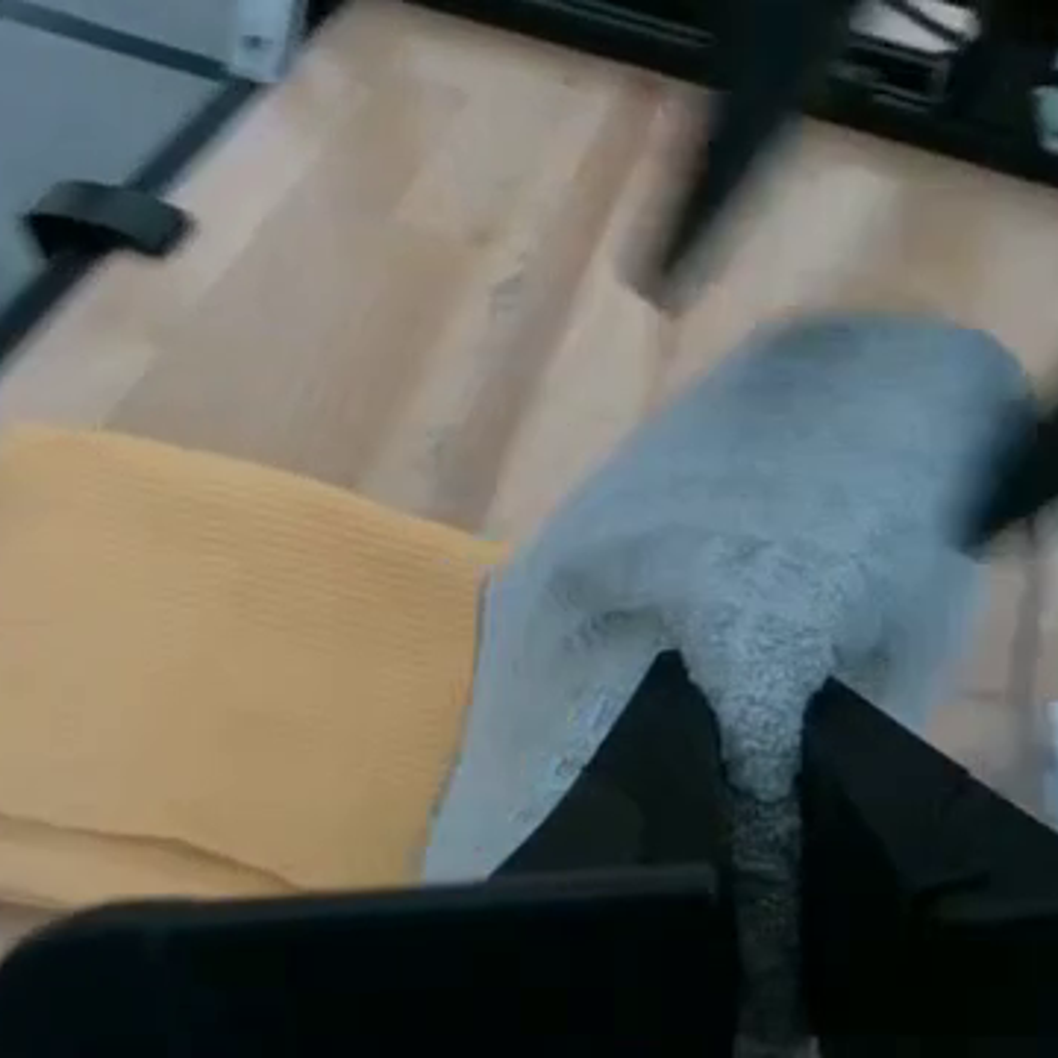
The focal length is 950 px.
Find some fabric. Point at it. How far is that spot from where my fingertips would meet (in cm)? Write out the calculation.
Where the fingertips would meet: at (758, 697), depth ≈ 10.9 cm
Fabric: at (148, 715), depth ≈ 26.1 cm
Ahead = object depth − fingertip depth = 26.1 − 10.9 = 15.2 cm
Right of the fingertips ≈ -15.4 cm
Down from the fingertips ≈ 3.1 cm
Total distance = √(ahead² + right² + down²) = √(15.2² + (-15.4)² + 3.1²) = 21.9 cm
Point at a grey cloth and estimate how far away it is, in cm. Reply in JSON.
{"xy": [750, 553], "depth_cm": 10.0}
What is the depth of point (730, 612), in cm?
9.6
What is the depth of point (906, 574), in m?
0.102
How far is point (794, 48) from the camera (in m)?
0.095
